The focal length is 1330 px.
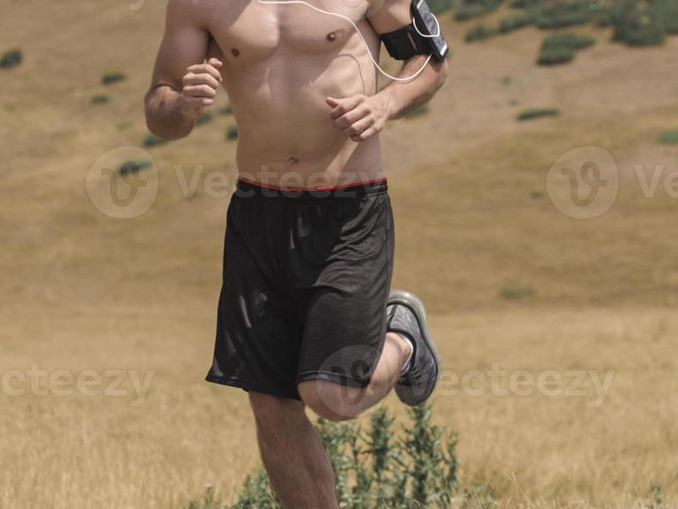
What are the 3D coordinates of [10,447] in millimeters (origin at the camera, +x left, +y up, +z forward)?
(2648, -1551, 11014)

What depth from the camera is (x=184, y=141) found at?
5301 centimetres

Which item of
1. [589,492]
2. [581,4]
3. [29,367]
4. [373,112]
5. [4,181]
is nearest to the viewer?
[373,112]

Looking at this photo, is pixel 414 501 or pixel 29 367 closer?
pixel 414 501

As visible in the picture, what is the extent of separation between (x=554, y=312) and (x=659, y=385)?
15502 mm

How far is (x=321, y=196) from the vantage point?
508cm

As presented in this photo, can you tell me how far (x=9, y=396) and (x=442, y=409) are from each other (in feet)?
18.5

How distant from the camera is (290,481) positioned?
5.17 m

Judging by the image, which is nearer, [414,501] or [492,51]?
[414,501]

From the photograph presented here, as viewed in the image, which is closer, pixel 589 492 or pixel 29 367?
pixel 589 492

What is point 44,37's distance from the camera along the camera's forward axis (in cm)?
7205

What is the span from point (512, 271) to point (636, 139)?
1115cm

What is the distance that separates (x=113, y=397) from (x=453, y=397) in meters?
4.45

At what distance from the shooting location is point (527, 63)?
58819 millimetres

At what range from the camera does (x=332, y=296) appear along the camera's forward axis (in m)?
4.99

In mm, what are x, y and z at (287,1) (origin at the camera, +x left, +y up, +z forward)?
(198, 961, 5063)

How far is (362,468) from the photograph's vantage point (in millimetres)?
7875

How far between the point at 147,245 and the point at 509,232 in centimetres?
1181

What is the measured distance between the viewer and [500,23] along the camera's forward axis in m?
64.1

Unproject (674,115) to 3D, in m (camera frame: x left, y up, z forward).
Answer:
(-12.43, 5.14, 48.85)

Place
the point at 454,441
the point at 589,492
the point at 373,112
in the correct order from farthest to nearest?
the point at 589,492
the point at 454,441
the point at 373,112

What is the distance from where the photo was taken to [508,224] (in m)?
42.4

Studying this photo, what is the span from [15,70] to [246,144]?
6459 cm
